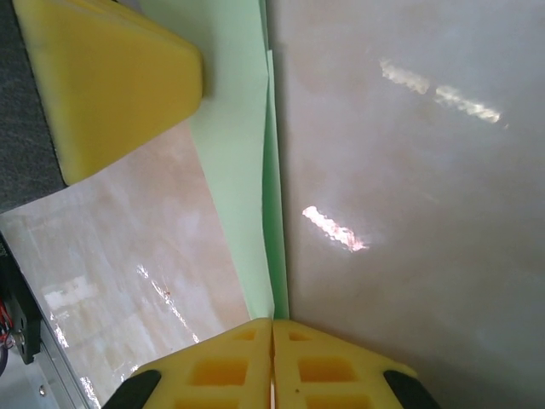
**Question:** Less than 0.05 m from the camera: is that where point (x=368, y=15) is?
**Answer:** no

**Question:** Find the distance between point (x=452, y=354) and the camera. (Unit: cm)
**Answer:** around 6.4 cm

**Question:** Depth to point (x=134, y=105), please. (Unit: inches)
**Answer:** around 2.7 in

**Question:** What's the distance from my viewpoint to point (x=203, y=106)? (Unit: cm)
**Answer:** around 9.4 cm

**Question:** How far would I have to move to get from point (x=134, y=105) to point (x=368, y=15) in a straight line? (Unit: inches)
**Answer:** around 1.9 in

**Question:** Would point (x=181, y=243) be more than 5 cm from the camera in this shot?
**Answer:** yes

